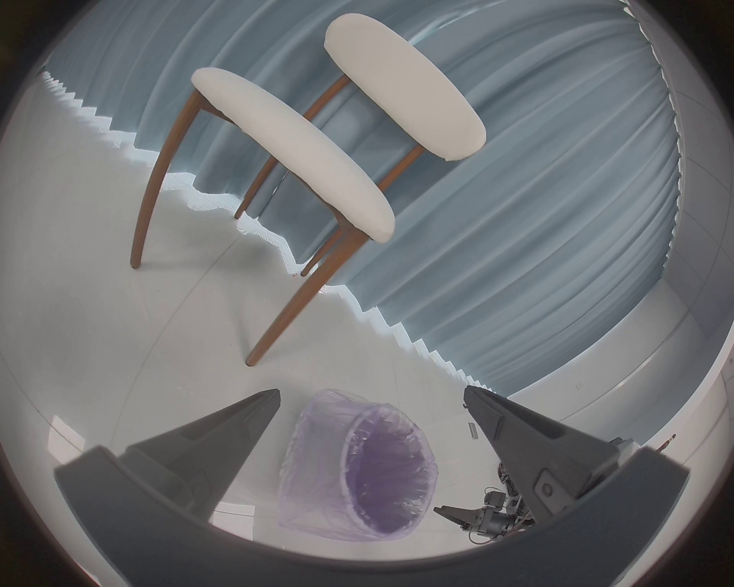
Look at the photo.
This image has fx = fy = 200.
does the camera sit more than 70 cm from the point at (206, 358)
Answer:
No
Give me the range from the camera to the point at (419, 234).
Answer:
72.7 cm
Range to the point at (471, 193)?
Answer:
61.5 cm
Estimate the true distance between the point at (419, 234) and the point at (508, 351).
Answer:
128.5 cm
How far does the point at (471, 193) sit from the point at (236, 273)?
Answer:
83.0 cm
